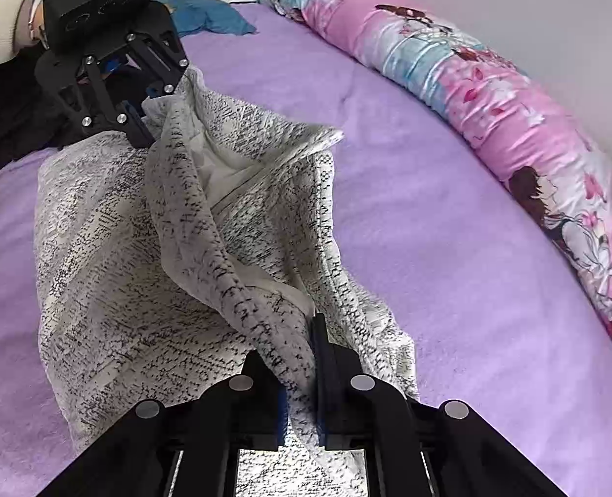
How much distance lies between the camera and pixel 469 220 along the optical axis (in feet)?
1.433

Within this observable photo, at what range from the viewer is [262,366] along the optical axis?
89 millimetres

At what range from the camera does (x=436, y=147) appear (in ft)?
1.816

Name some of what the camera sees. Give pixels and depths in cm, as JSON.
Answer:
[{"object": "floral rolled quilt", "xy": [504, 121], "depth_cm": 48.0}]

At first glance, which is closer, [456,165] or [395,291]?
[395,291]

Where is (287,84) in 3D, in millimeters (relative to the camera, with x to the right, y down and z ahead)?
(-39, -349, 574)

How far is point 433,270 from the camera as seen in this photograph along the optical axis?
35.8 centimetres

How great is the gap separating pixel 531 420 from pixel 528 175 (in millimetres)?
444

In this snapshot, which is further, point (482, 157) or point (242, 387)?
point (482, 157)

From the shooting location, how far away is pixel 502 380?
11.22 inches

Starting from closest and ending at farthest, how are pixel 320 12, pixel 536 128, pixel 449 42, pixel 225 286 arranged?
pixel 225 286
pixel 536 128
pixel 449 42
pixel 320 12

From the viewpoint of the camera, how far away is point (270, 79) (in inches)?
22.65

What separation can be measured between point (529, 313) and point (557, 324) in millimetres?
84

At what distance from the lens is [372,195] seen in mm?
417

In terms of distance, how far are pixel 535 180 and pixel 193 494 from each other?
0.650 meters

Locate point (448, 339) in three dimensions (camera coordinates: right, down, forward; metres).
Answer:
(0.162, 0.102, 0.305)

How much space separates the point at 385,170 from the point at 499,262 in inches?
9.17

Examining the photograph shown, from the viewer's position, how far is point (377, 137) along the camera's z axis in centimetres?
51.7
